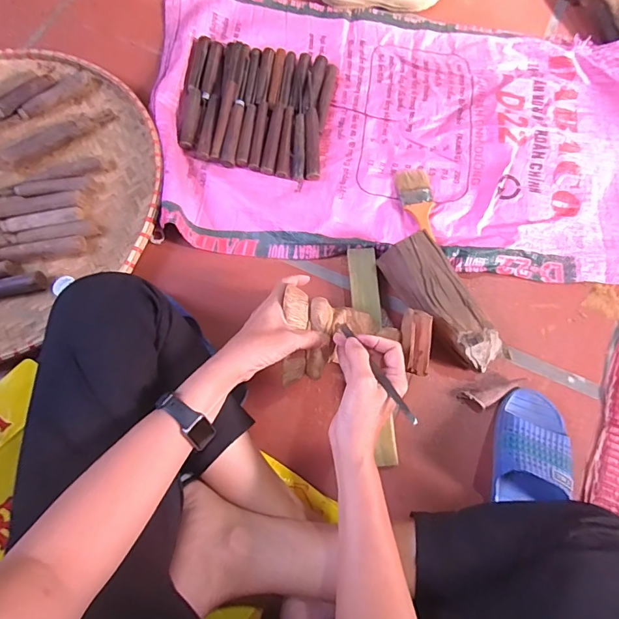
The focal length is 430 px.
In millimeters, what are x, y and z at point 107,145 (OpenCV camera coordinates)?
(-310, -252, 659)

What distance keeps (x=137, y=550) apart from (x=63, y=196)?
18.74 inches

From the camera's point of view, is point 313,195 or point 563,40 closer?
point 313,195

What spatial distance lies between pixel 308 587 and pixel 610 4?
3.201 ft

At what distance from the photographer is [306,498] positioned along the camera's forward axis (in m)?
0.51

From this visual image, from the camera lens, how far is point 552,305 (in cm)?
60.1

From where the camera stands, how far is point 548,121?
0.67 meters

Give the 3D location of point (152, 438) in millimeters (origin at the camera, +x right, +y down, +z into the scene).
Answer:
(-142, 117, 390)

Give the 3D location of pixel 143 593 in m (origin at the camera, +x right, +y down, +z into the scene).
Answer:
(-0.144, 0.246, 0.371)

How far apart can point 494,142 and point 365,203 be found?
0.22 meters

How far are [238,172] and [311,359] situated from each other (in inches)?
12.56

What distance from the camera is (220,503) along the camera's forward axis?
1.462 feet

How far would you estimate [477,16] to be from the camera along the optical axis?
77.0cm

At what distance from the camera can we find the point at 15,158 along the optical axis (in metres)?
0.63

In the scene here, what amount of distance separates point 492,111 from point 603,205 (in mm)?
222

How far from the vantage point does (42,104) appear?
66.8 cm

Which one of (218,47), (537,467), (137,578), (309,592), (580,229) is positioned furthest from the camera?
(218,47)

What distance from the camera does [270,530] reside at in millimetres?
438

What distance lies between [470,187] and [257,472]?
50.3 centimetres

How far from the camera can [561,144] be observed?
65.8 centimetres

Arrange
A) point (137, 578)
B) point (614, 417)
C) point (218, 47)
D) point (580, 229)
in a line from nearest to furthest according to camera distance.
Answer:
point (137, 578) < point (614, 417) < point (580, 229) < point (218, 47)

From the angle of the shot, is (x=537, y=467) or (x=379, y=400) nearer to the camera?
(x=379, y=400)

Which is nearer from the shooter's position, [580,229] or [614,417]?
[614,417]
